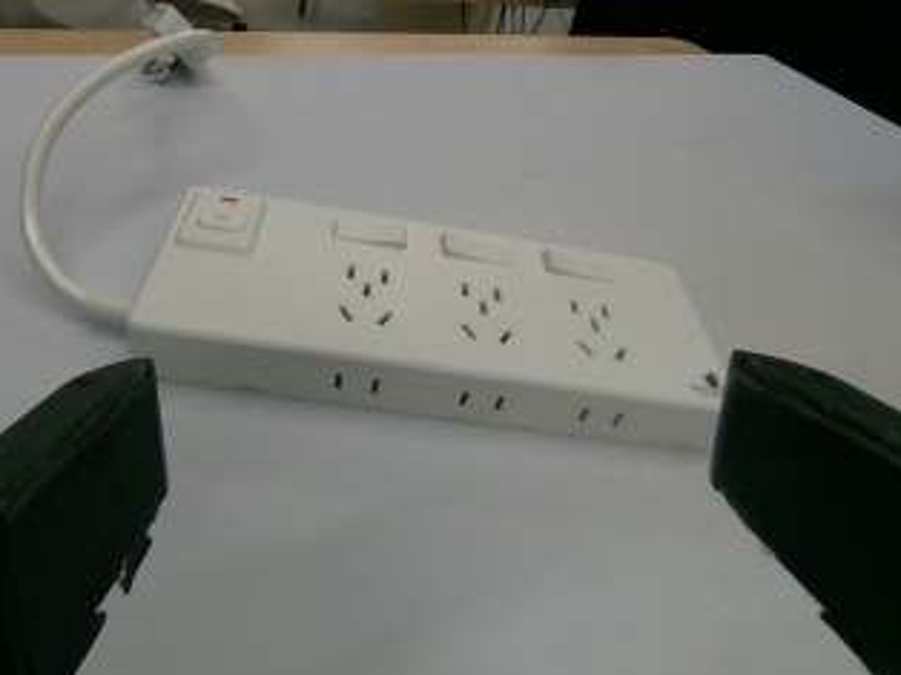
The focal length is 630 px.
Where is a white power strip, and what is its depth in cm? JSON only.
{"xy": [311, 303], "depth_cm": 22.0}
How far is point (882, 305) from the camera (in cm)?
33.1
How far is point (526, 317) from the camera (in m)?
0.234
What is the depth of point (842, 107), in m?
0.563
